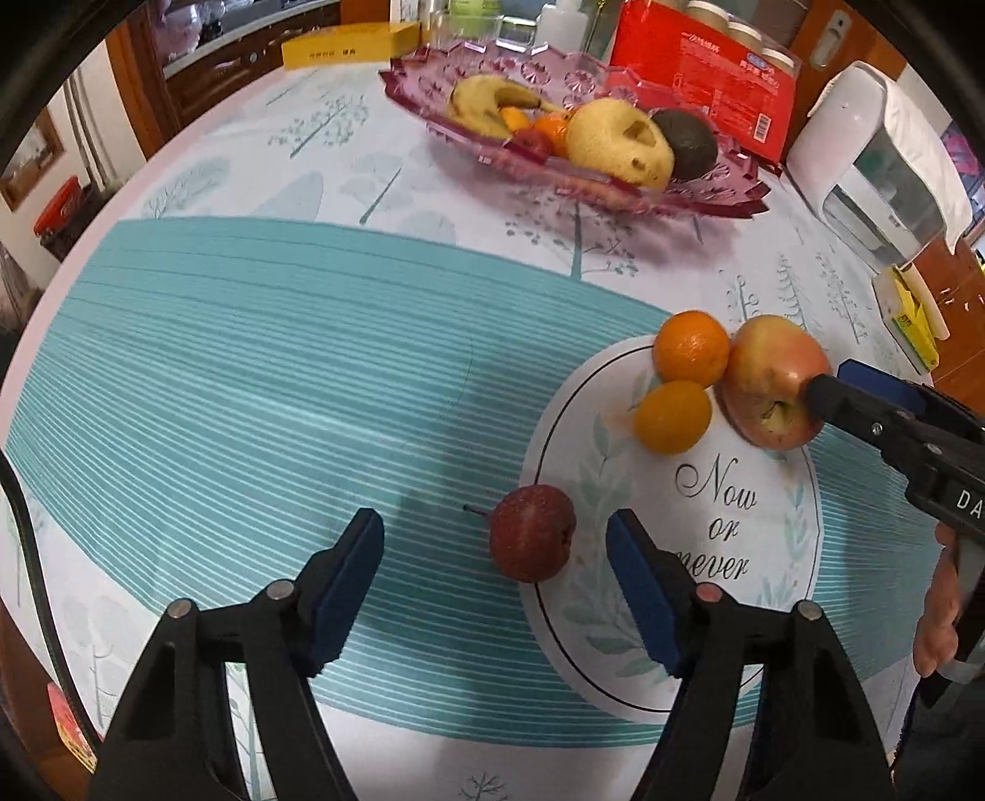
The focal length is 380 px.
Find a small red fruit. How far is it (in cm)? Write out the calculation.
Pixel: (531, 527)
Opposite edges: (489, 549), (575, 518)
Apparent size = √((575 - 489)² + (549 - 518)²) = 91 px
Actual size ≈ 3.0 cm
Distance from the camera = focal length · actual size / apparent size = 380 · 3.0 / 91 = 12.5 cm
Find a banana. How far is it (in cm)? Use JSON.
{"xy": [477, 101], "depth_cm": 17.8}
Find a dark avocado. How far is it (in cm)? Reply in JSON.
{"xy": [692, 143], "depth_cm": 17.8}
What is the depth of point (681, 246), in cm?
22.6
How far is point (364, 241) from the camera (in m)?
0.187
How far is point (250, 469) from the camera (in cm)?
13.8
